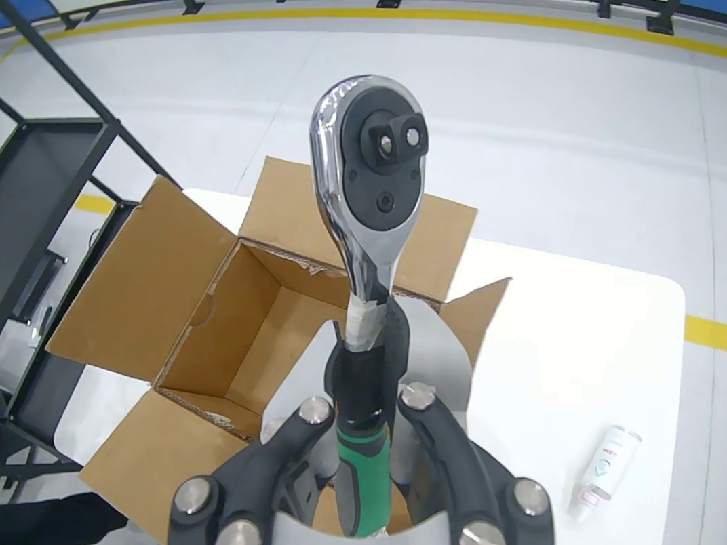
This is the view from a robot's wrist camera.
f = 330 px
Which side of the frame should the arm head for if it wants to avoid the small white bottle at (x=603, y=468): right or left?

left

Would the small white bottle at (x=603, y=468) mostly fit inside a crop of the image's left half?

no

